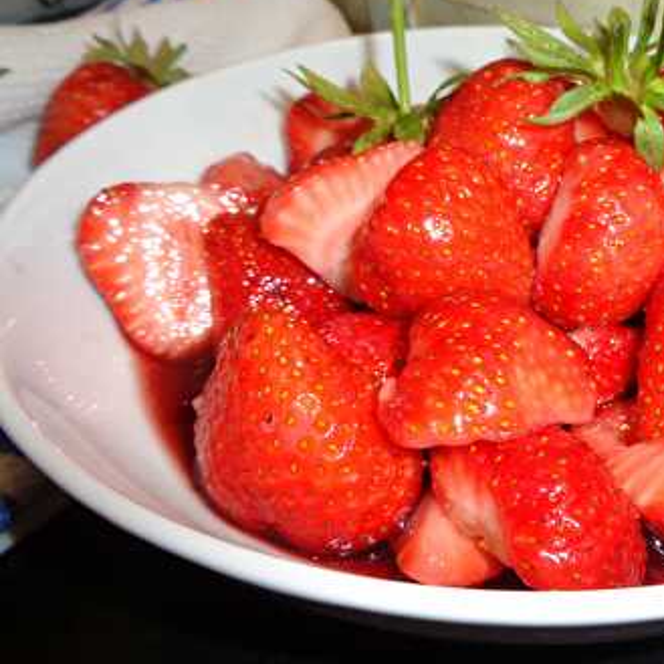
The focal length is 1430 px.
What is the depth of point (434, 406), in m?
0.22
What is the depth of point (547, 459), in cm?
21.8
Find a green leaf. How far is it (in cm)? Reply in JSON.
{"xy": [646, 11], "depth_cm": 25.3}
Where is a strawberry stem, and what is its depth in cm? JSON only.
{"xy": [398, 9], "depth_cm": 26.8}
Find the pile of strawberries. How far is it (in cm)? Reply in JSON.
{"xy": [531, 315], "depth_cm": 23.2}
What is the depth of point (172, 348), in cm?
27.0
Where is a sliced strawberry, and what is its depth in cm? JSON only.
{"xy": [299, 440], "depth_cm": 21.6}
